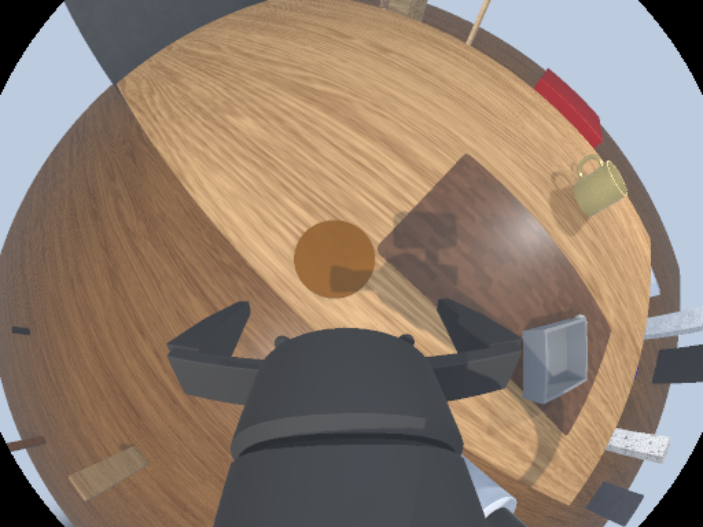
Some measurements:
For this image, is the camera closer to the coaster at (334, 258) or not, when compared with the spot at (470, 457)? Write 1 for yes and 0 for no.
Answer: 1
If I'm looking through this camera, how far away is the mug at (599, 187)?
Answer: 0.286 metres.
The tray at (560, 358) is how far from the camera?
Answer: 0.264 metres.
The spot at (515, 483) or the spot at (534, 288), which one's closer?
Answer: The spot at (534, 288).
Guess how far the spot at (194, 114) is from the lens.
Answer: 0.339 metres.
